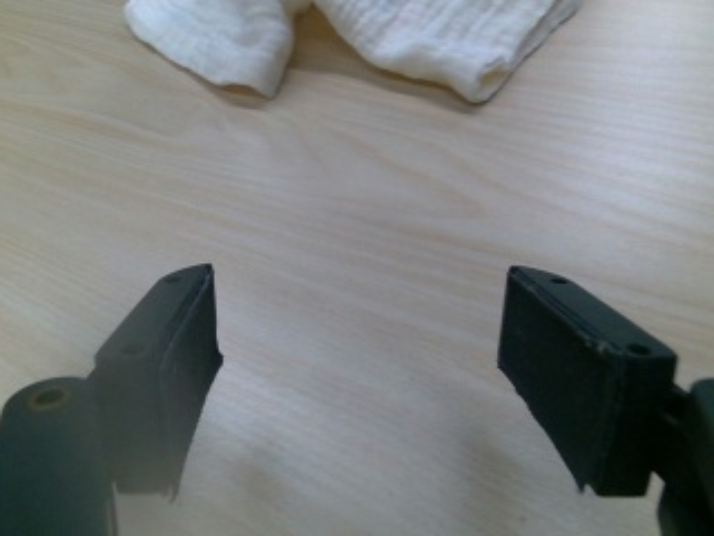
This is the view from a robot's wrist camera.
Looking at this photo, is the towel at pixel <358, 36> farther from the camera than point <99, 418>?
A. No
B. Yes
B
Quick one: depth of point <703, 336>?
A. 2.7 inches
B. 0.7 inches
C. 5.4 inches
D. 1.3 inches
C
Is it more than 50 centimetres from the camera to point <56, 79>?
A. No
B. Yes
A
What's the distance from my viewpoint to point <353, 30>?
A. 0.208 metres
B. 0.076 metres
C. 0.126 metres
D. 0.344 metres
A
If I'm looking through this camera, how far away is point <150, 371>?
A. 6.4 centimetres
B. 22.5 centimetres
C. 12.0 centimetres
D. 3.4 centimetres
A
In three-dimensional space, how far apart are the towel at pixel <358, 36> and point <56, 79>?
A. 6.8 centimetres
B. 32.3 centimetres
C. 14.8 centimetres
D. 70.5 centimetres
C
